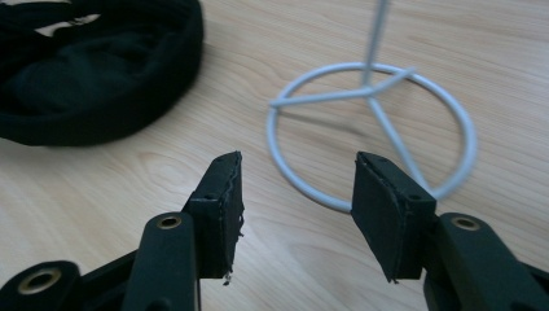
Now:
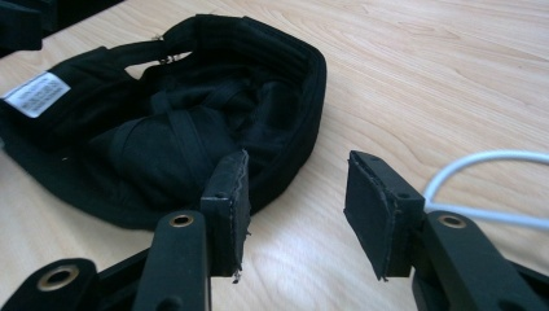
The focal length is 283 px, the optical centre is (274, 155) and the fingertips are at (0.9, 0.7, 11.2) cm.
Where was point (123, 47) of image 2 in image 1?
[25, 5]
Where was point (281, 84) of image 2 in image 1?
[175, 33]
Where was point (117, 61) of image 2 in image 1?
[19, 16]
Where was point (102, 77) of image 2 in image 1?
[6, 29]
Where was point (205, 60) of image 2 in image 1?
[113, 21]
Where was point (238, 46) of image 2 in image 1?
[136, 3]
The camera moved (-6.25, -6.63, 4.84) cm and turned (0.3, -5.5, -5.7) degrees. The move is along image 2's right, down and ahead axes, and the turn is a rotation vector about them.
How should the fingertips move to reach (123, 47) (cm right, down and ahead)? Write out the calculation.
In image 1: (25, 5)
Lens distortion: small
Corrected for the turn = (25, 5) rotated by (-0.3, 5.5, 5.7) degrees = (84, -3)
Shift in y = -3 - 47 = -50 px
Pixels from centre = -3 - 155 = -158 px
Depth = (focal length × move down - pixels from centre × move ahead) / shift = (283 × (-6.63) - (-158) × 4.84) / (-50) = (-1876.29 - (-764.72)) / (-50) = -1111.57 / (-50) = 22.2 cm
Right of the camera = (x - centre x) × depth / focal length = (123 - 274) × 22.2 / 283 = -11.8 cm
Down from the camera = (y - centre y) × depth / focal length = (47 - 155) × 22.2 / 283 = -8.5 cm
Offset = (right, down, depth) - fingertips = (-11.8, -8.5, 22.2) - (0.9, 0.7, 11.2) = (-12.7, -9.2, 11.0) cm
Between the fingers? no
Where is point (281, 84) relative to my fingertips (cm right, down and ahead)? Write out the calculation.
In image 1: (175, 33)
Lens distortion: small
Corrected for the turn = (175, 33) rotated by (-0.3, 5.5, 5.7) degrees = (217, 30)
Shift in x = 217 - 281 = -64 px
Pixels from centre = 217 - 274 = -57 px
Depth = (focal length × move right - pixels from centre × move ahead) / shift = (283 × (-6.25) - (-57) × 4.84) / (-64) = (-1768.75 - (-275.88)) / (-64) = -1492.87 / (-64) = 23.3 cm
Right of the camera = (x - centre x) × depth / focal length = (281 - 274) × 23.3 / 283 = 0.6 cm
Down from the camera = (y - centre y) × depth / focal length = (84 - 155) × 23.3 / 283 = -5.8 cm
Offset = (right, down, depth) - fingertips = (0.6, -5.8, 23.3) - (0.9, 0.7, 11.2) = (-0.3, -6.5, 12.1) cm
Between the fingers? no
